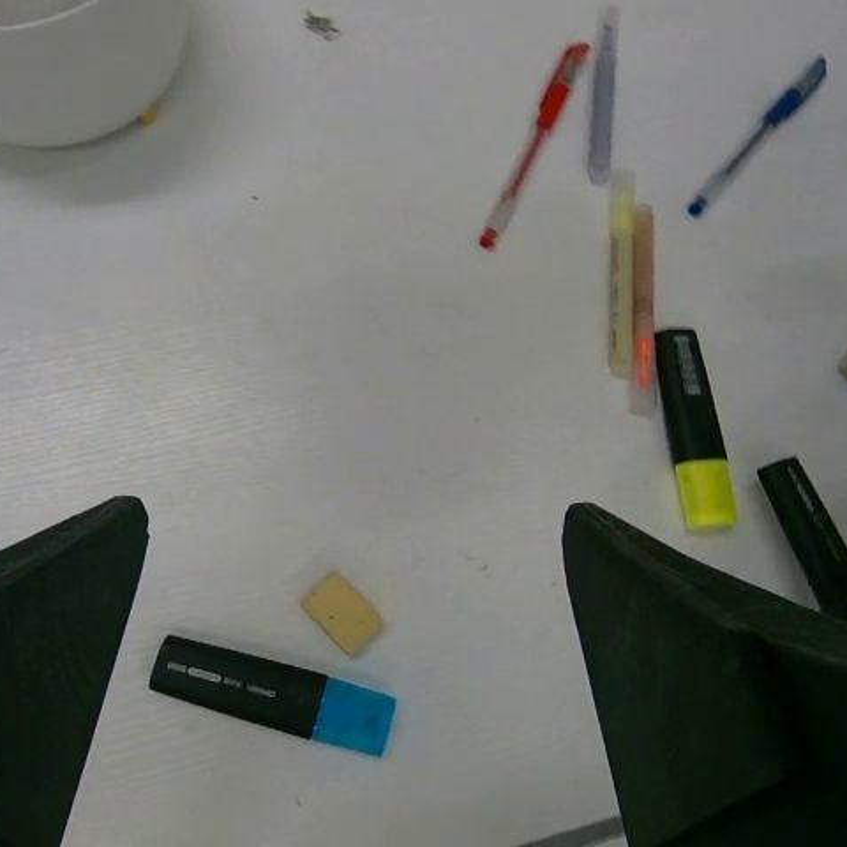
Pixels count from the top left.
Q1. Lateral offset direction of the blue pen at (800, 92) relative to the TCP: left or right?
A1. right

Q2. tool tip to the small pale block at (334, 604), distance please
In m, please. Round it. Leave out the unit.
A2. 0.17

Q3. Tell me the distance between the camera and the blue pen at (800, 92). In m, please. Round it. Leave out the unit.
A3. 0.41

